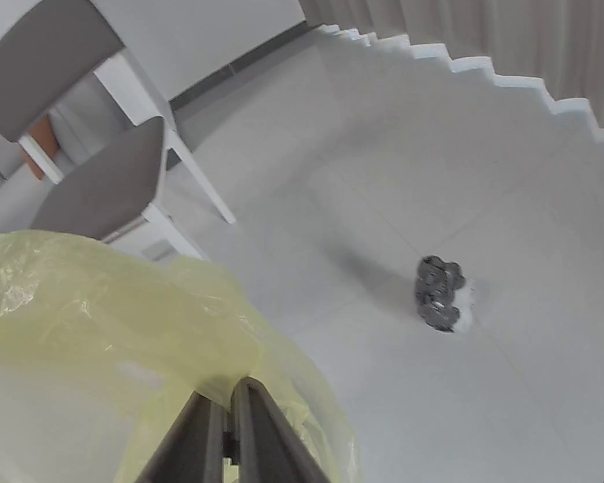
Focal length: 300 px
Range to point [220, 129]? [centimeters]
140.5
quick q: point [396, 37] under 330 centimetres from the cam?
yes
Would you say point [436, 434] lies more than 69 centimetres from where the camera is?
no
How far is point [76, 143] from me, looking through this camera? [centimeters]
100.4
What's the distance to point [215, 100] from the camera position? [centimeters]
168.0
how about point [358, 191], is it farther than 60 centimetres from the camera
yes
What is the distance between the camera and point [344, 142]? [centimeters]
101.8
